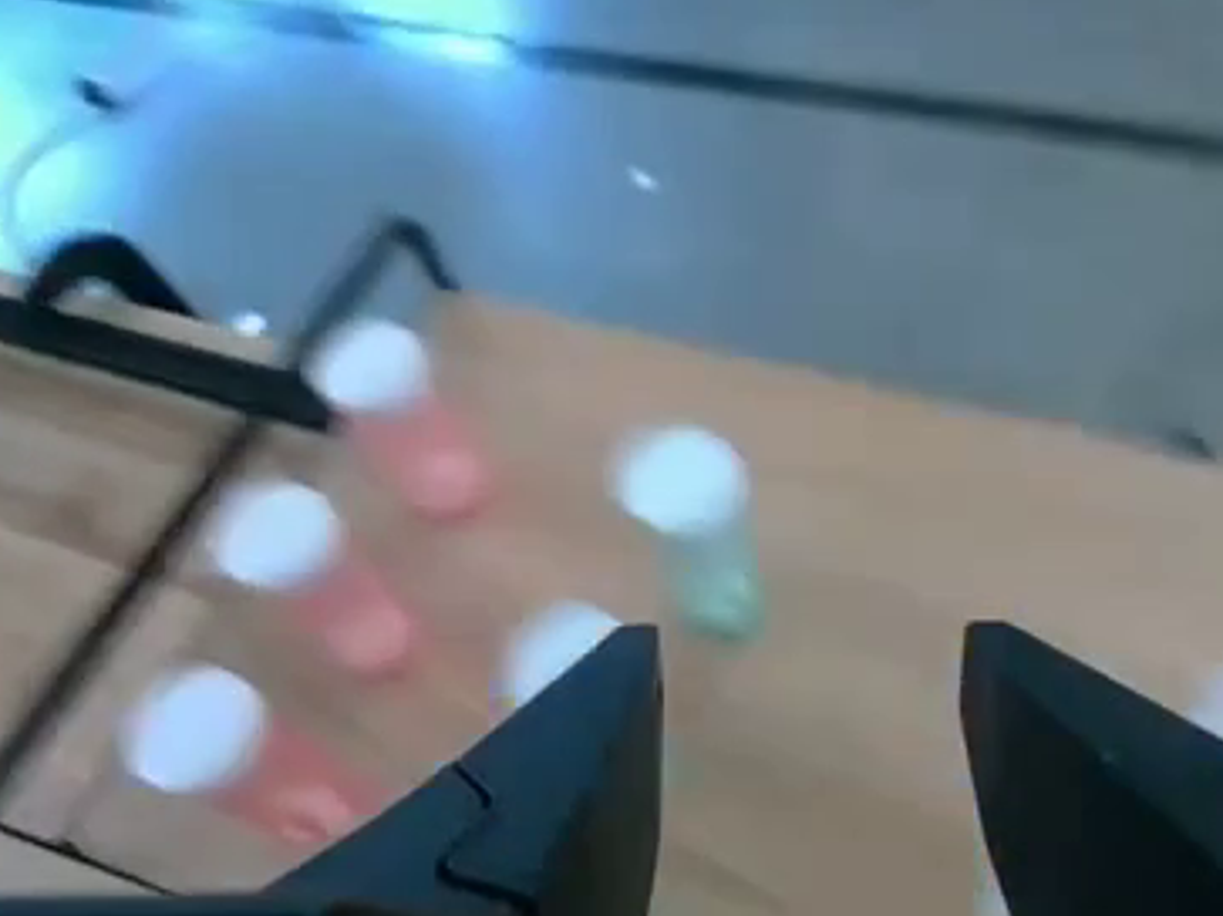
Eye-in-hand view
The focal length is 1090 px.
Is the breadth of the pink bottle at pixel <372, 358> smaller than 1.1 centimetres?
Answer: No.
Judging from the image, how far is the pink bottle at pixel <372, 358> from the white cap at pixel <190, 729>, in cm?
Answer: ~9.7 centimetres.
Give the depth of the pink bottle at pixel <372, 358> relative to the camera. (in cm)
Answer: ~27.1 centimetres.
